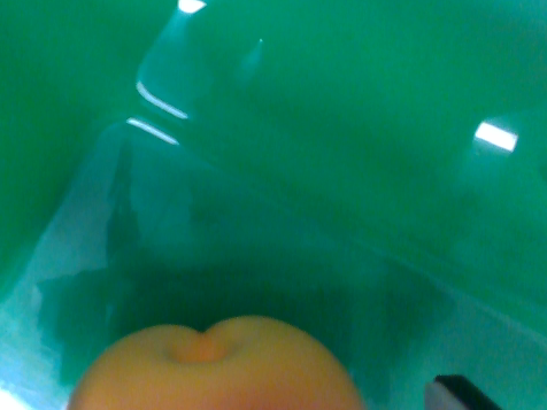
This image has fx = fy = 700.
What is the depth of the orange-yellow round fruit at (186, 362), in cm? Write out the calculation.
Actual span: about 4.8 cm
Edge pixels: (94, 362), (338, 362)
Span in pixels = 338 - 94 = 244 px
Distance from the camera = focal length * actual span / span in pixels = 700 * 4.8 / 244 = 13.8 cm
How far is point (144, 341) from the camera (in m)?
0.142
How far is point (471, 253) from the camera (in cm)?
16.7
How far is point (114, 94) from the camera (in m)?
0.170
